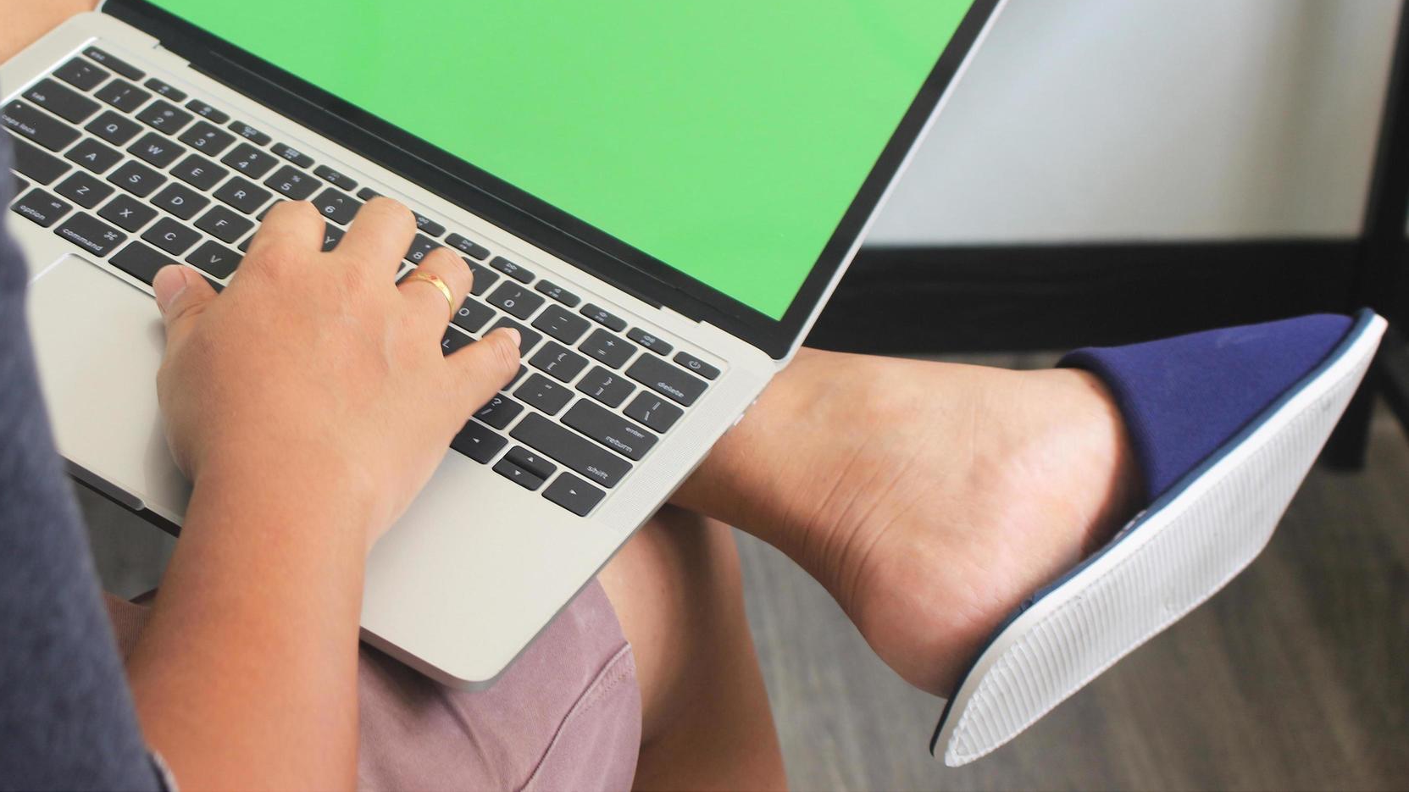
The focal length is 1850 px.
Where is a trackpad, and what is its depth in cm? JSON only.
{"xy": [105, 380], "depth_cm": 61.4}
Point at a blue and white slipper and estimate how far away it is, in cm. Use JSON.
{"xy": [1192, 518], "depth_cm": 67.3}
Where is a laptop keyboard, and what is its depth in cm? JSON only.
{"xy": [213, 207], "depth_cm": 67.4}
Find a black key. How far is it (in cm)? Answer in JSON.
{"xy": [571, 451], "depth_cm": 62.0}
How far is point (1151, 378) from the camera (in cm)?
73.0
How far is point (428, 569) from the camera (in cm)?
57.8
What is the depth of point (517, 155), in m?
0.692
